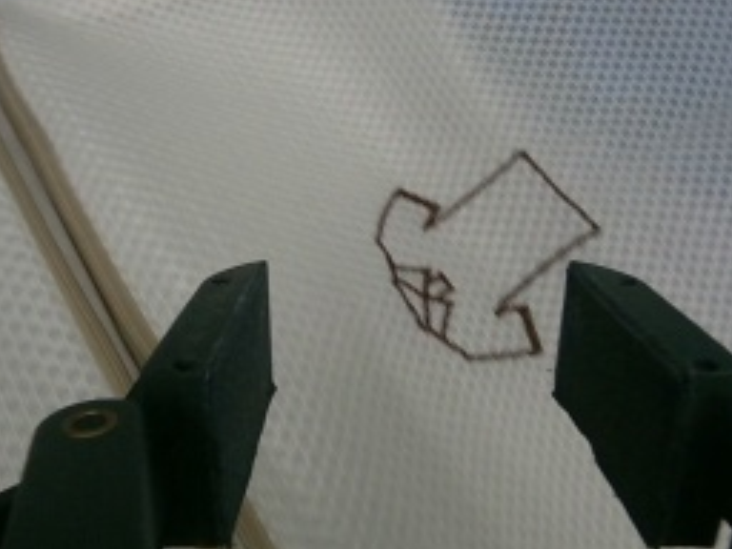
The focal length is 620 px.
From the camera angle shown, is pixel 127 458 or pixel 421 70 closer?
pixel 127 458

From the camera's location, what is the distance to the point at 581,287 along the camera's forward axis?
0.093 meters

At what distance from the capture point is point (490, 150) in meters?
0.201

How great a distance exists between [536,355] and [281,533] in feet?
0.276

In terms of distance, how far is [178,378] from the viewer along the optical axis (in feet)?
0.232

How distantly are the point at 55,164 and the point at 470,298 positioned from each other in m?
0.125

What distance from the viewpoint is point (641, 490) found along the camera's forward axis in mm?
80

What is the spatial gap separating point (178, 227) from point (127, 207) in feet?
0.050

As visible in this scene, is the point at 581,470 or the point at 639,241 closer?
the point at 581,470

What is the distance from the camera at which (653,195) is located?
0.196 metres

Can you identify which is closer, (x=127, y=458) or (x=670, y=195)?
(x=127, y=458)

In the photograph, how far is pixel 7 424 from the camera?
0.491ft

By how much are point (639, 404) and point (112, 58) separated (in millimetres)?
186

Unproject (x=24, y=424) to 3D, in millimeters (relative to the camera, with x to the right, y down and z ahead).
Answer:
(-83, 36, 150)

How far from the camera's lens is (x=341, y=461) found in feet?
0.526

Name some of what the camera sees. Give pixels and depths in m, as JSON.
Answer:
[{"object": "dark outline drawing", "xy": [476, 261], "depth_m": 0.188}]

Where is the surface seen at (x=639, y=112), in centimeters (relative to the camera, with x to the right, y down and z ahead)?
(8.9, -5.2, 20.1)

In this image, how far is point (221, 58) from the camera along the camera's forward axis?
20.4cm
